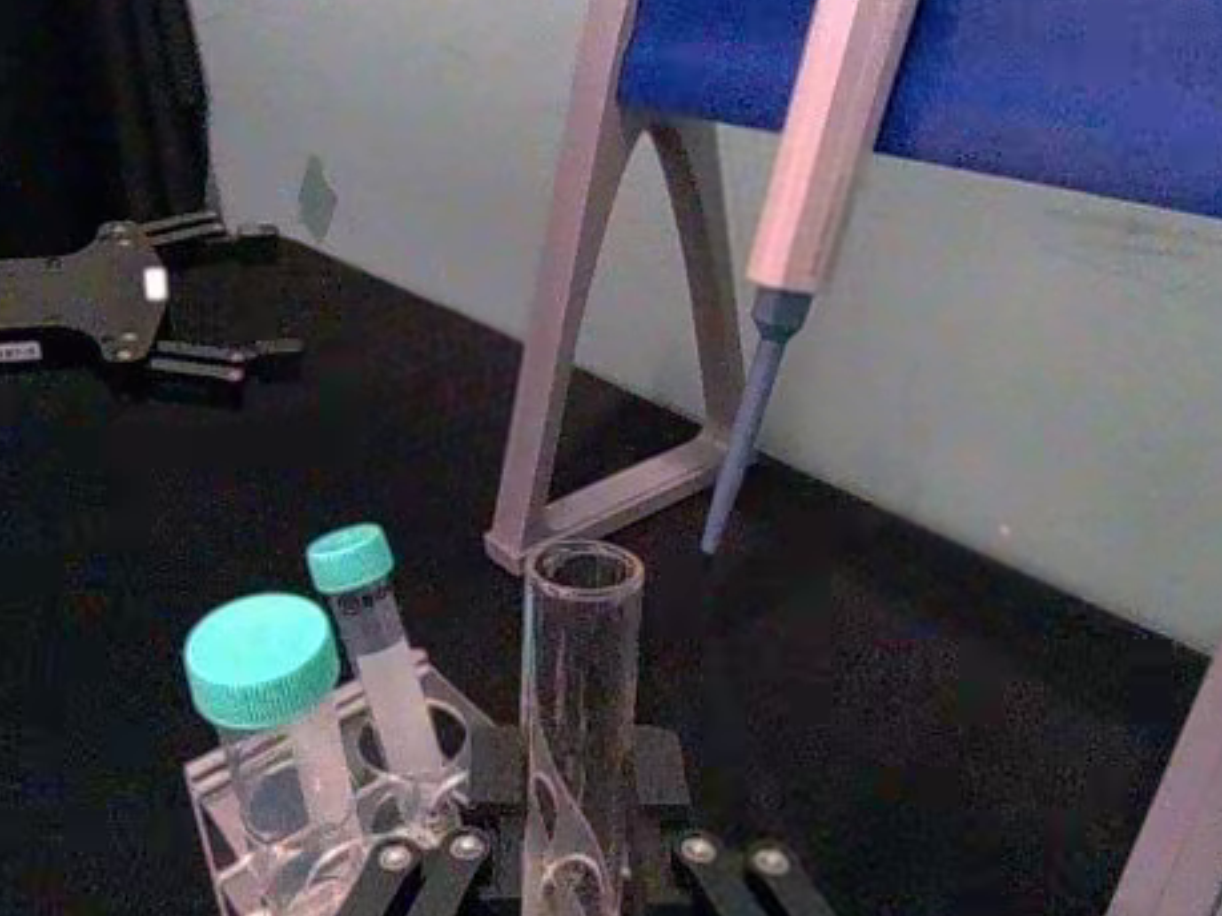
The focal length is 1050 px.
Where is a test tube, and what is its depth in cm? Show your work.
Location: (581, 640)
Edges: (525, 754), (634, 754)
Apparent size = 634 - 525 = 109 px
Physical size ≈ 1.5 cm
Depth = focal length * physical size / apparent size = 1050 * 1.5 / 109 = 14.4 cm
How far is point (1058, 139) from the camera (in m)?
0.288
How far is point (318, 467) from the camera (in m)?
0.584
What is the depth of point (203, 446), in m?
0.608
